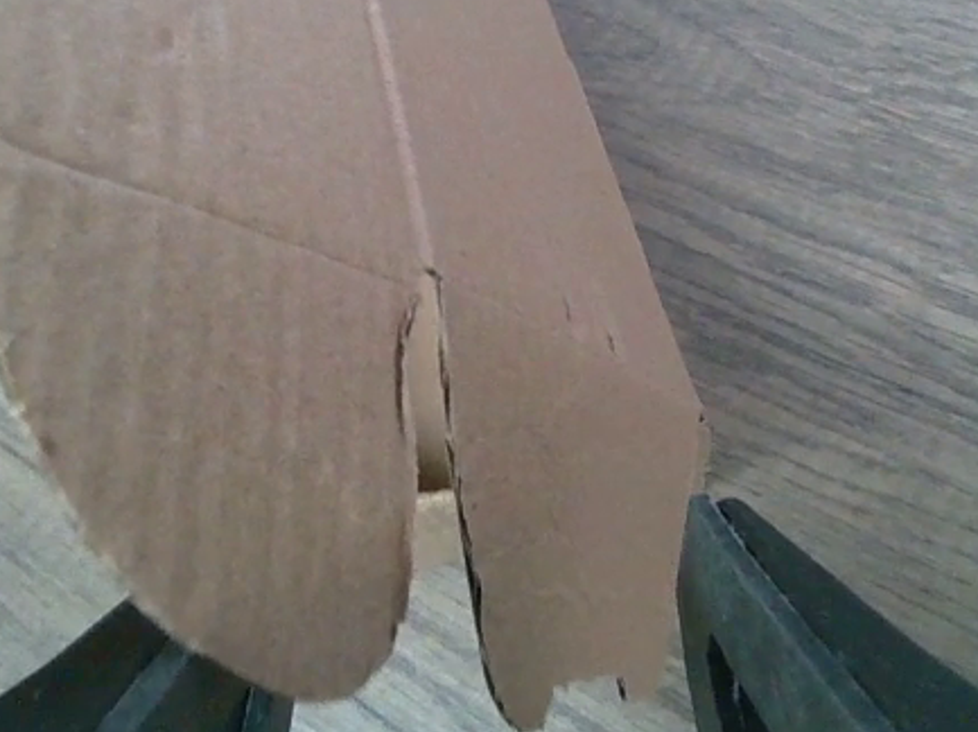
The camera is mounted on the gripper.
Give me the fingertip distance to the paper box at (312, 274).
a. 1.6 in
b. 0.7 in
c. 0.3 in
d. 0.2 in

a

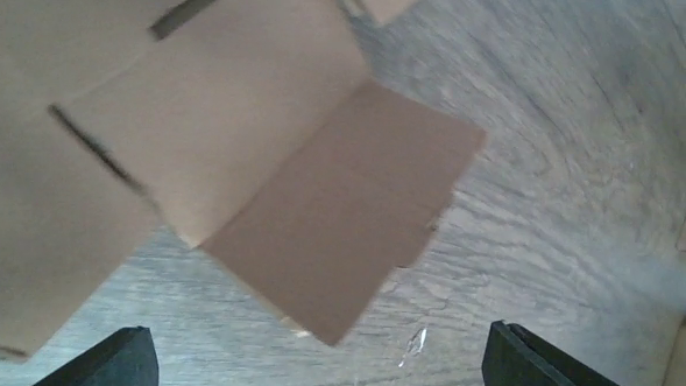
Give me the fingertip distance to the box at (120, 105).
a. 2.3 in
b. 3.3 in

b

